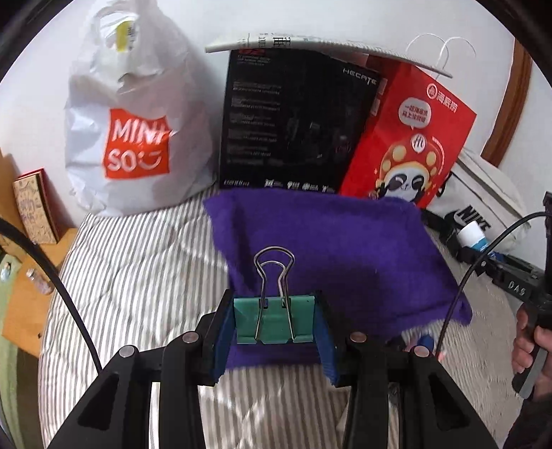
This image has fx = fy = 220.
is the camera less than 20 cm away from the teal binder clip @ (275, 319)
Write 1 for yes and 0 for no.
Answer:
1
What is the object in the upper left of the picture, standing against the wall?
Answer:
A white plastic bag
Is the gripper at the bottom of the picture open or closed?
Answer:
The gripper is partly open, with its jaws on either side of the binder clip.
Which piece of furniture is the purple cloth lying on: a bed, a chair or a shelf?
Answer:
Bed
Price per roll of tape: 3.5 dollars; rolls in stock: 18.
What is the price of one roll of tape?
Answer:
One roll of tape costs 3.5 dollars.
